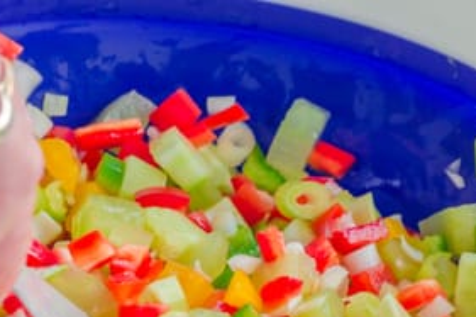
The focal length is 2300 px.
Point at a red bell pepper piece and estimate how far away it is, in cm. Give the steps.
Location: (107, 134)
Edges: (75, 141), (143, 126)
Size in pixels = √((143 − 75)² + (141 − 126)²) = 70 px
True size ≈ 1.9 cm
Depth = focal length × true size / size in pixels = 2300 × 1.9 / 70 = 62.4 cm
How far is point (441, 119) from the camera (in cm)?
62.8
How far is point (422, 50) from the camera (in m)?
0.629
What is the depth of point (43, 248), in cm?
59.2
